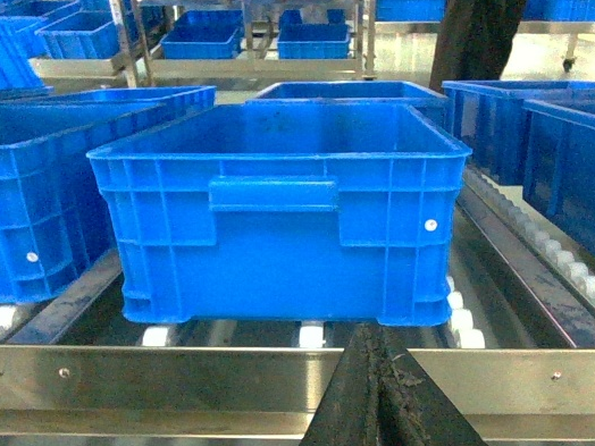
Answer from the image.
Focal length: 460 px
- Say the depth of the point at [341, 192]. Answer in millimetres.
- 369 millimetres.
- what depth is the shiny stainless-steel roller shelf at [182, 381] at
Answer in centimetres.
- 37 centimetres.
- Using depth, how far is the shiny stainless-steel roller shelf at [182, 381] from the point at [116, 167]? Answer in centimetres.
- 19 centimetres.
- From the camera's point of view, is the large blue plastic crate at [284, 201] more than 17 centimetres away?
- Yes.
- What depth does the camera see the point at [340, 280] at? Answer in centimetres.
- 40 centimetres.
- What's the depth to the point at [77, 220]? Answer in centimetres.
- 51 centimetres.
